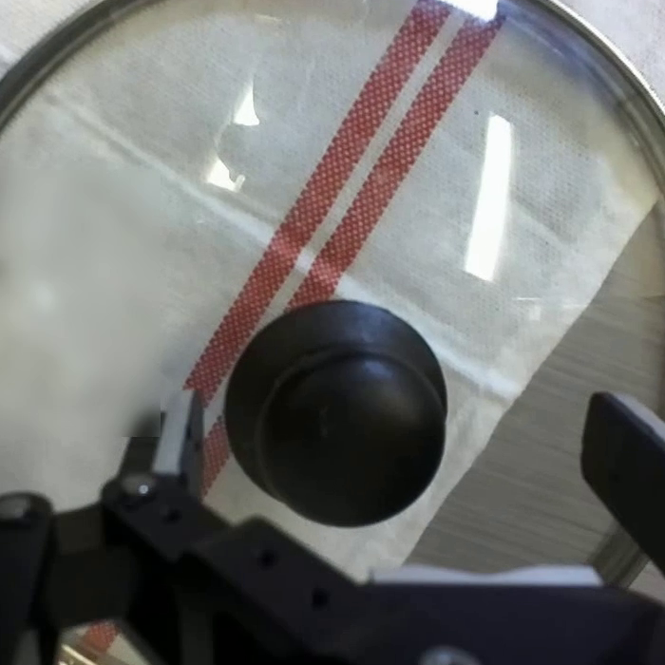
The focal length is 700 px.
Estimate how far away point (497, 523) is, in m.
0.235
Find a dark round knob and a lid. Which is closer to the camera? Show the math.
Dark round knob: pixel (336, 402), depth ≈ 16.4 cm
Lid: pixel (239, 158), depth ≈ 20.3 cm
Compare the depths: 16.4 < 20.3
Closer to the camera: dark round knob
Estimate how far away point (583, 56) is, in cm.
20.1
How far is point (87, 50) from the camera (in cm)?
19.4
